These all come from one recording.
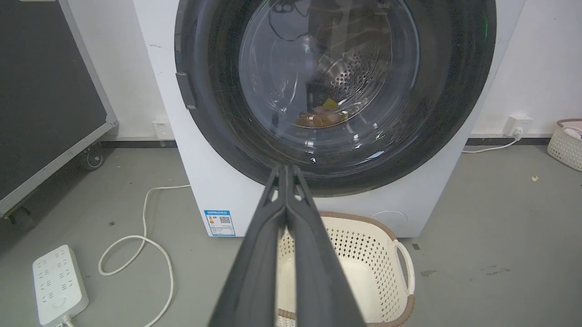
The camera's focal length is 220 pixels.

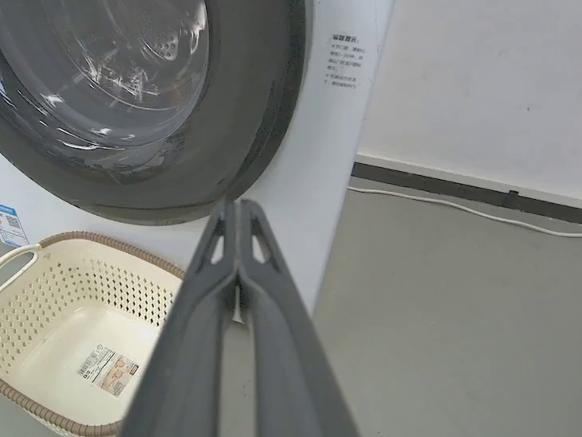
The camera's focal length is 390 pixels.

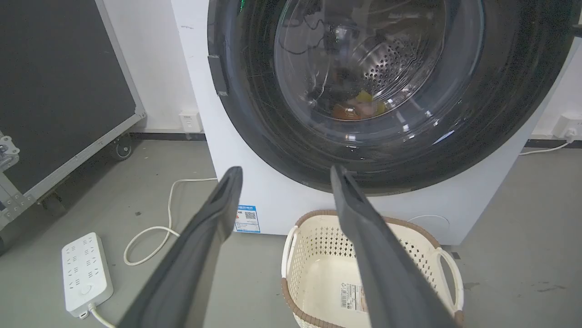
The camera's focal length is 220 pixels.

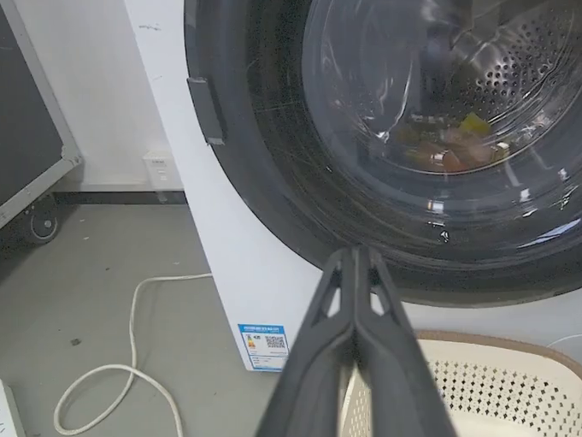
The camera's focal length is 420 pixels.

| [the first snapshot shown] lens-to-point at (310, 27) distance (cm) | 36.7 |
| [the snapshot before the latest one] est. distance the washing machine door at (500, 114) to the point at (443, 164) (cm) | 10.7 |
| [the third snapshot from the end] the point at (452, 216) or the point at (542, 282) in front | point at (542, 282) |
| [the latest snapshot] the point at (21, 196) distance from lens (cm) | 106.0 |
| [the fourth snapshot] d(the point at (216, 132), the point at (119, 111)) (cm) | 82.3 |
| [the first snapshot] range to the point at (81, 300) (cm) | 51.3 |
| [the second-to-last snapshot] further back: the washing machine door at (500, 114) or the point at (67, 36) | point at (67, 36) |
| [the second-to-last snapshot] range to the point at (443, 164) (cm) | 37.6 |
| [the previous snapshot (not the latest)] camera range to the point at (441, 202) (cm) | 48.0 |
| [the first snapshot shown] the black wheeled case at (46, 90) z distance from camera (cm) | 72.7 |
